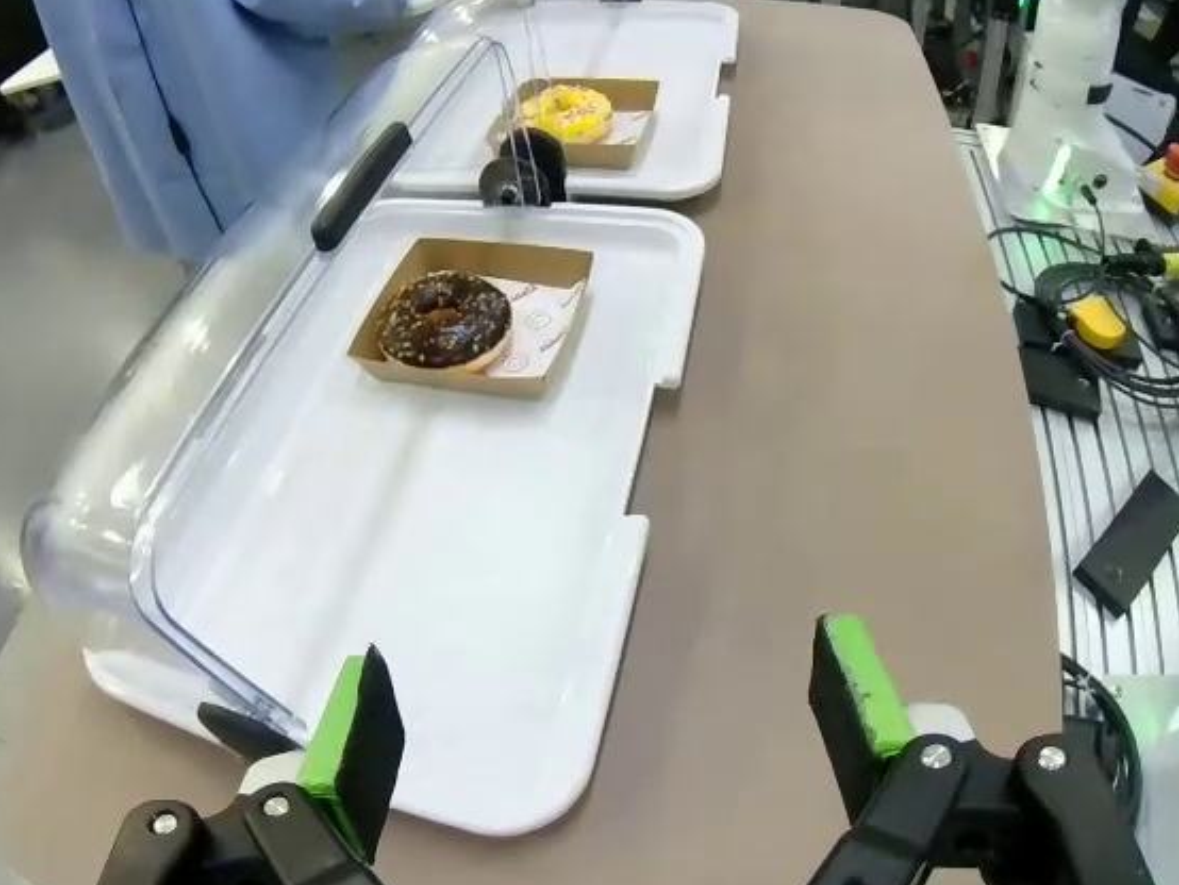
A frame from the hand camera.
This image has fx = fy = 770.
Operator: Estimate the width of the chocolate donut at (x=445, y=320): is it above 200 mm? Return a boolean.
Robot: False
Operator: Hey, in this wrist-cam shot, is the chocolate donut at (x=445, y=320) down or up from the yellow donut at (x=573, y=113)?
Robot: down
